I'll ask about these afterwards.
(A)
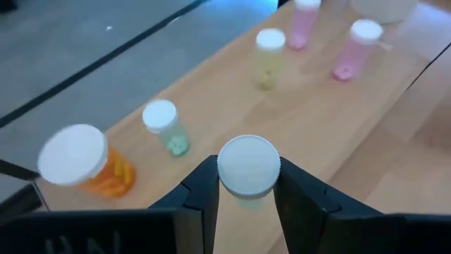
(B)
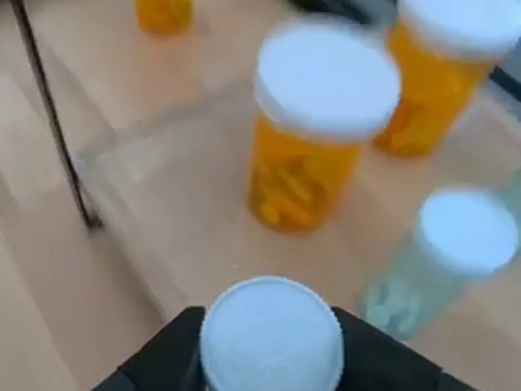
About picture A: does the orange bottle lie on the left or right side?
left
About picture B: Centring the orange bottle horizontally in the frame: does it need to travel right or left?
left
